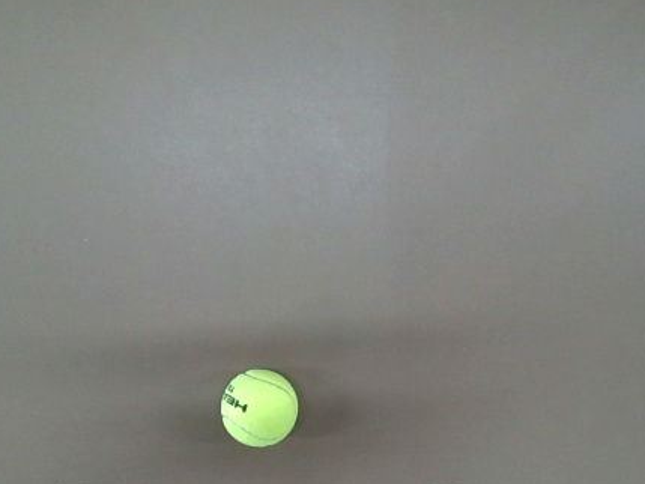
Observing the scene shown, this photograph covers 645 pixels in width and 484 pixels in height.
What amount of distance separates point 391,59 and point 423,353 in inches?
10.37

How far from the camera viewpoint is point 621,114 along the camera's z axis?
535 mm

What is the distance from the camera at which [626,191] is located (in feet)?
1.766

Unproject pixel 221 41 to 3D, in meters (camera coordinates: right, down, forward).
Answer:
(-0.088, -0.173, 0.512)

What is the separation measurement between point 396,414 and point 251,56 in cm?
34.5

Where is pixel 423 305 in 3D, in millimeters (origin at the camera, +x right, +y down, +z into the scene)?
(91, 58, 530)

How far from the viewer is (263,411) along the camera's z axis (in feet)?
1.518

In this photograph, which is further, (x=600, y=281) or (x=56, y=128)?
(x=600, y=281)

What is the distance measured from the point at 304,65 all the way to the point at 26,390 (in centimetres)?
38.4

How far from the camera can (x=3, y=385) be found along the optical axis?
1.670 feet

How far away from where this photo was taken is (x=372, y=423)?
0.531 m

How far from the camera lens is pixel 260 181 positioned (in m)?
0.518

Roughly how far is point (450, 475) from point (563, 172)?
0.974 ft

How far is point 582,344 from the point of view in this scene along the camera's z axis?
54.0cm

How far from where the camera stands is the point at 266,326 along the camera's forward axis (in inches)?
20.56

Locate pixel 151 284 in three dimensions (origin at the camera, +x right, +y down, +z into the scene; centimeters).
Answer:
(-15.4, 3.9, 51.5)

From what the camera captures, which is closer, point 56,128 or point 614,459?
point 56,128

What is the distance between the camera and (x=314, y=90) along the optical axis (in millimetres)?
518

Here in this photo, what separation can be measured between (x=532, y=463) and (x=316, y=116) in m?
0.378

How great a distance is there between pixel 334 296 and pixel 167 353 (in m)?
0.160

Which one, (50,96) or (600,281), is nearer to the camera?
(50,96)
